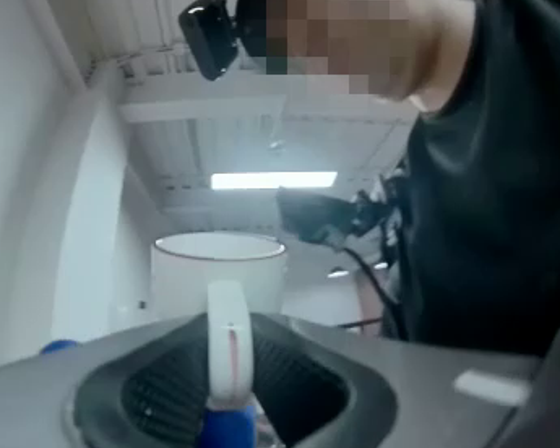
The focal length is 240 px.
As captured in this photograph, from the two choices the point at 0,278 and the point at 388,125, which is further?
the point at 388,125

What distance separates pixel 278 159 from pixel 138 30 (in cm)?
205.5

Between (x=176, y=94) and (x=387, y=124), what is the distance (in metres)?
2.213

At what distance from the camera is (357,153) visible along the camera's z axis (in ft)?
9.929

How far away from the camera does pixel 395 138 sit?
282.4cm

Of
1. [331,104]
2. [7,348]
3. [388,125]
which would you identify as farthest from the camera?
[388,125]

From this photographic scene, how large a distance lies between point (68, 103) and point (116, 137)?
15.56 inches

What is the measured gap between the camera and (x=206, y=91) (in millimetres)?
1551

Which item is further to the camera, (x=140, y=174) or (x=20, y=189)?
(x=140, y=174)

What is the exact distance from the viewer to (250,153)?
274.4 cm

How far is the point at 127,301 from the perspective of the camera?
2.035 metres

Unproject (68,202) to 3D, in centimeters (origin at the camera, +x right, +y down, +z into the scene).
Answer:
(-97.0, -8.2, 86.4)

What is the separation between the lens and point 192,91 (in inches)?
60.05

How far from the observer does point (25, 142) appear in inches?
28.25

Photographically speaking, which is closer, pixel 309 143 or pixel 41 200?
pixel 41 200

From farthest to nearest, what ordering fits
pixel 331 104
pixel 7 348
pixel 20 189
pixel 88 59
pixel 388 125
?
pixel 388 125 > pixel 331 104 > pixel 88 59 > pixel 20 189 > pixel 7 348

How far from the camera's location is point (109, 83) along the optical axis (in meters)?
1.204

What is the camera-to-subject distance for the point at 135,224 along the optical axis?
2363mm

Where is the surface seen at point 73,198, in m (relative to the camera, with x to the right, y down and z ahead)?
(-0.965, -0.101, 0.890)

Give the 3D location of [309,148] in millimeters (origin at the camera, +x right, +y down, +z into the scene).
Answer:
(356, -860, 2789)

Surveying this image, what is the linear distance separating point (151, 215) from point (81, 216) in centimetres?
211.3

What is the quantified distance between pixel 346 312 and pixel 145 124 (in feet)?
14.736

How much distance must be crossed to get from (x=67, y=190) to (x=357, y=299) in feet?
16.009
